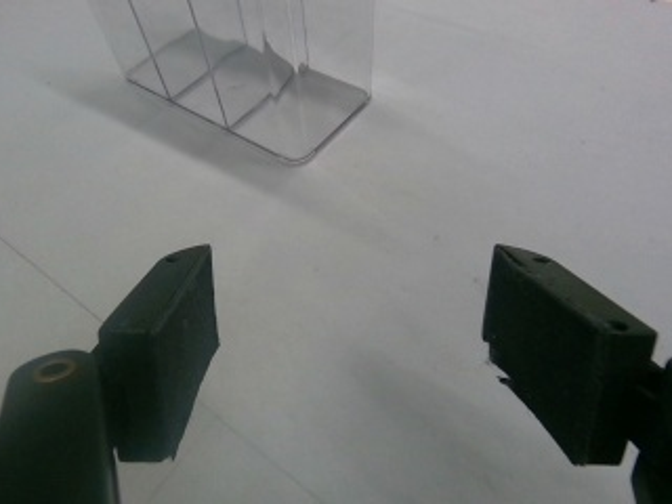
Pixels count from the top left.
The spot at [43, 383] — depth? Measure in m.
It's roughly 0.060 metres from the lens.

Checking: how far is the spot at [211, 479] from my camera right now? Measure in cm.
13.1 centimetres or so.

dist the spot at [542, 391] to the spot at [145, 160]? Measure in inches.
That's roughly 7.4 inches.

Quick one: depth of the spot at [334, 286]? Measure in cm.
Around 16.5 centimetres.

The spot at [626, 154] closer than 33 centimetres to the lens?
Yes.

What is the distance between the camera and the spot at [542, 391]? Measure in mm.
85 millimetres.

